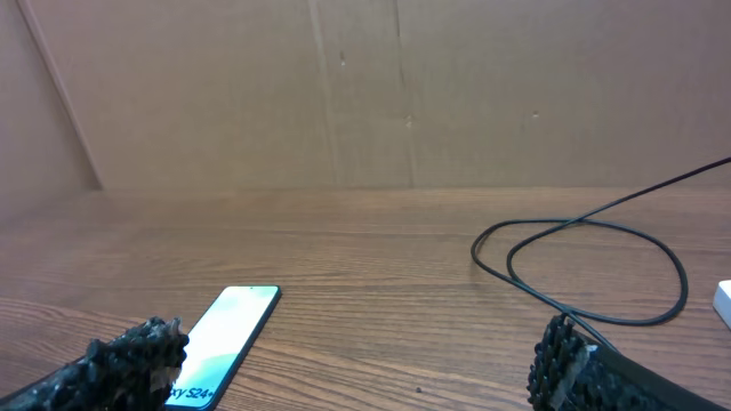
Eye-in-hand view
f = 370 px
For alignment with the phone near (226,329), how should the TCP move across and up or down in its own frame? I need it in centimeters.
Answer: left 14.1; down 20.5
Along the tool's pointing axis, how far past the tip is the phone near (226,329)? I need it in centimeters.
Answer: 22.0
